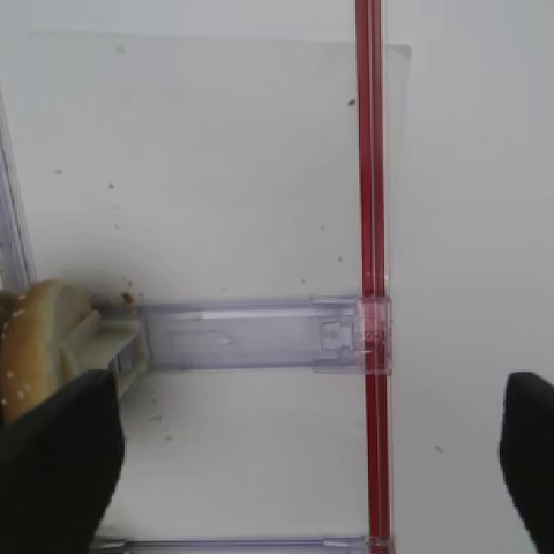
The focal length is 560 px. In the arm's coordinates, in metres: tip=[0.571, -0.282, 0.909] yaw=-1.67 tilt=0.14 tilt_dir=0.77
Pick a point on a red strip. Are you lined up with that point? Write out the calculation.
Red strip: at (369, 34)
Where the gripper would land: (343, 245)
Offset right in the picture ≈ 0.008 m
Offset up in the picture ≈ 0.087 m
Picture right, in the arm's axes = (cos(yaw), sin(yaw)) = (cos(-1.67), sin(-1.67)) = (-0.099, -0.995)
Picture up, in the arm's axes = (-sin(yaw), cos(yaw)) = (0.995, -0.099)
Move = offset right × picture right + offset up × picture up = 0.008 × (-0.099, -0.995) + 0.087 × (0.995, -0.099) = (0.086, -0.017) m
New position = tip + move = (0.571, -0.282) + (0.086, -0.017) = (0.657, -0.299) m
Distance to move = √(0.086² + (-0.017)²) = 0.088 m
Lined up (within 0.02 m)? 0.088 ≥ 0.02, so no
